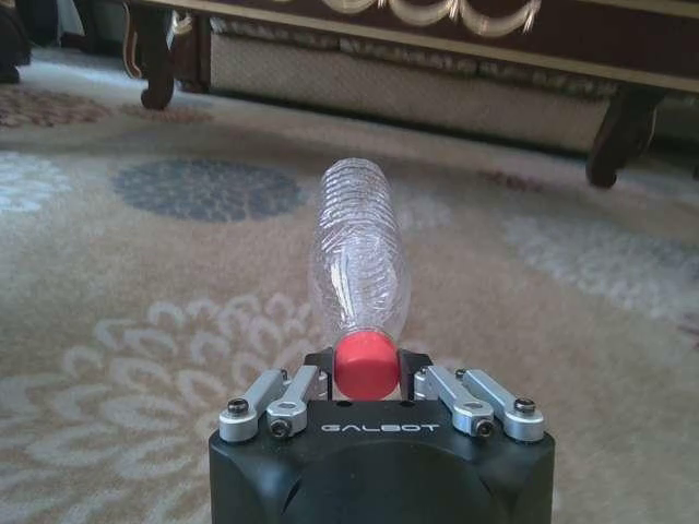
Q: Compute the depth of the spot at x=638, y=374 in camera coordinates. Answer in a sentence.
A: Looking through the camera, the spot at x=638, y=374 is about 49.7 centimetres away.
Q: For this image, determine the depth of the spot at x=89, y=52. Answer in a sentence.
A: The spot at x=89, y=52 lies at roughly 249.6 centimetres from the camera.
Q: What's the depth to the spot at x=591, y=300? Answer in a sentence.
A: The camera sees the spot at x=591, y=300 at a depth of 65.0 centimetres.
Q: Please verify whether the lens is less than 60 centimetres from the spot at x=107, y=133. True or false?
A: False
Q: what depth is the spot at x=602, y=93 at
Tell me briefly.
A: The spot at x=602, y=93 is at a depth of 162.7 centimetres.
Q: How far would I have to move to get from the spot at x=107, y=133 to the spot at x=638, y=374 in a straight line? Answer in a sentence.
A: The straight-line distance between the spot at x=107, y=133 and the spot at x=638, y=374 is 120.6 centimetres.
Q: Which is the far one, the spot at x=292, y=282 or the spot at x=473, y=225? Answer in a sentence.
A: Looking at the spot at x=292, y=282 and the spot at x=473, y=225, the one further back is the spot at x=473, y=225.
